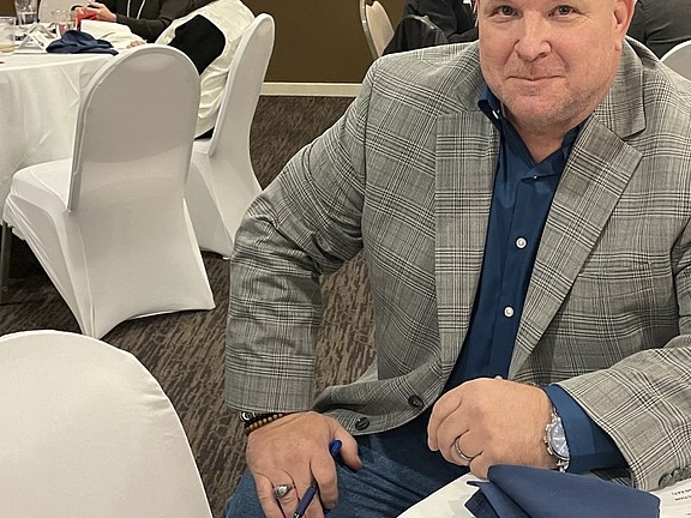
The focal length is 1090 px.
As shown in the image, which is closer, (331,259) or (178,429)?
(178,429)

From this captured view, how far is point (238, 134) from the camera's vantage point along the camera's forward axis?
4241 millimetres

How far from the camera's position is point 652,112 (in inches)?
57.9

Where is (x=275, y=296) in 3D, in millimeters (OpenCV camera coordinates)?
(-103, 55, 1668)

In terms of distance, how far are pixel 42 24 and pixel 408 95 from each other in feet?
11.9

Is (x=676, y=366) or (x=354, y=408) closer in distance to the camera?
(x=676, y=366)

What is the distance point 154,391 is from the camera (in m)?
1.26

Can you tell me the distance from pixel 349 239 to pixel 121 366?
0.55 metres

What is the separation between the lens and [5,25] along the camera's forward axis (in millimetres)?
4624

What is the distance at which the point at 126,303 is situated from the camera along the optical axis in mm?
3660

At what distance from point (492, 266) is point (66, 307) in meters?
2.69

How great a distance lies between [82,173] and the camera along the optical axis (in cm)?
330

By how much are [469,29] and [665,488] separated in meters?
3.89

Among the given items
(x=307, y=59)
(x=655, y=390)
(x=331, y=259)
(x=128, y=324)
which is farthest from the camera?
(x=307, y=59)

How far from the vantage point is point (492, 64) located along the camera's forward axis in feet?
4.90

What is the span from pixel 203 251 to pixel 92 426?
3279 millimetres

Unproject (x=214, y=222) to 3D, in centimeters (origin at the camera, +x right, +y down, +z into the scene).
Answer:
(-50, -14, 428)

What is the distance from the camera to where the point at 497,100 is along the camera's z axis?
61.0 inches

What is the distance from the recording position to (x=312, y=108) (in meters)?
7.85

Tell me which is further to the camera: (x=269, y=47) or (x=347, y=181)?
(x=269, y=47)

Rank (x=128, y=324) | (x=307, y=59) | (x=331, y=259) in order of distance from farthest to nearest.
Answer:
(x=307, y=59) > (x=128, y=324) > (x=331, y=259)

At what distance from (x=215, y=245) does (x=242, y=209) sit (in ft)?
0.58

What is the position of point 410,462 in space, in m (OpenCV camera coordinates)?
(0.10, 0.29, 1.62)
